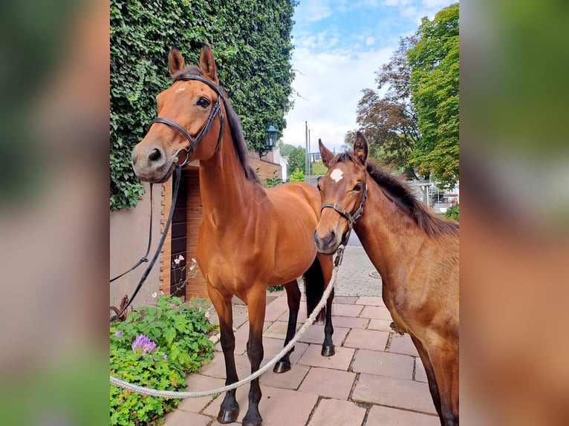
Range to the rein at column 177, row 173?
Estimated at 1.88m.

